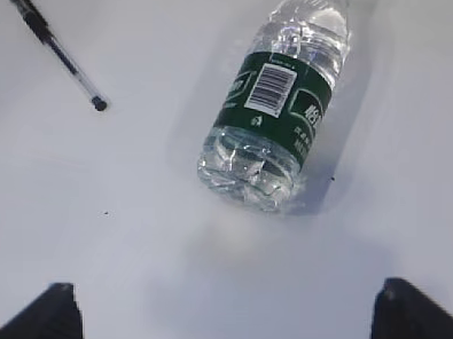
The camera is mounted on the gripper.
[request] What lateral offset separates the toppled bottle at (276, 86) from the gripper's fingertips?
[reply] Right by 36 millimeters.
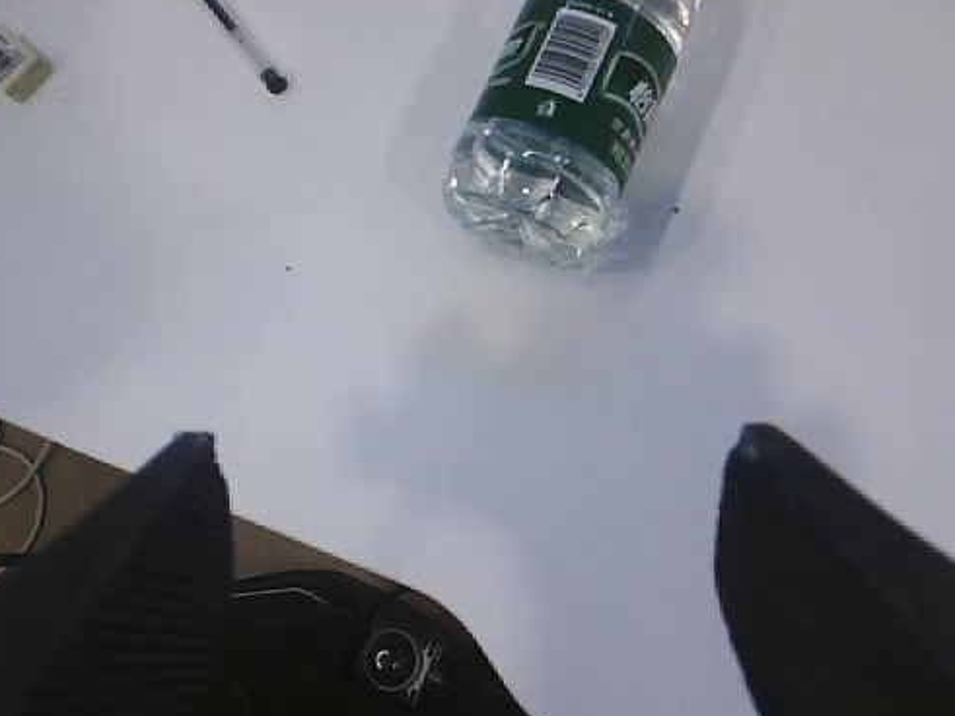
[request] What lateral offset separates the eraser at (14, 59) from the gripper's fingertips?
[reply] Left by 199 millimeters.
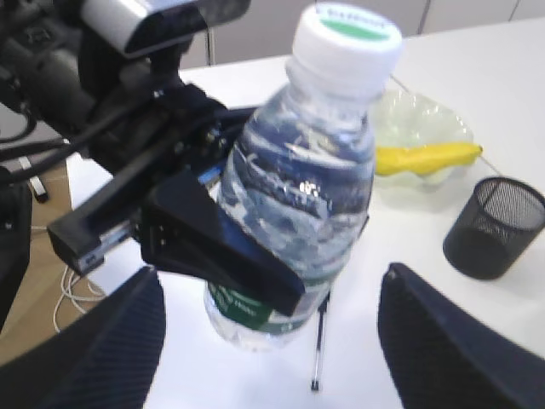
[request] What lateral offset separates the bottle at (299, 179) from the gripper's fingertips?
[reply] Right by 15 millimeters.
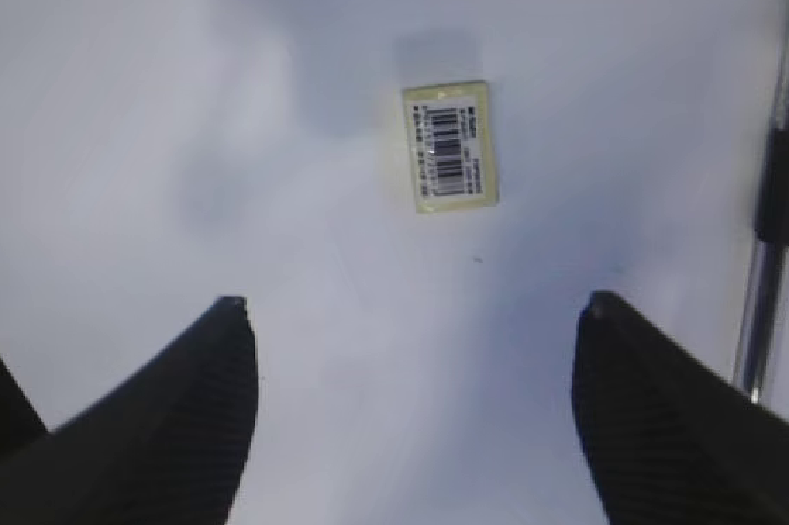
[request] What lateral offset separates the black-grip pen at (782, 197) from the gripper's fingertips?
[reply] Right by 100 millimeters.
